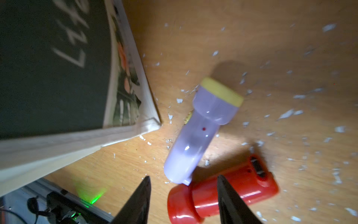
The distance from the camera to the lilac flashlight seen at (201,131) is 12cm.
To reach the red flashlight seen at (247,183), the hand has to go right.
In the pointing direction, the distance still to close between the jaws and the red flashlight seen at (247,183) is 2cm.
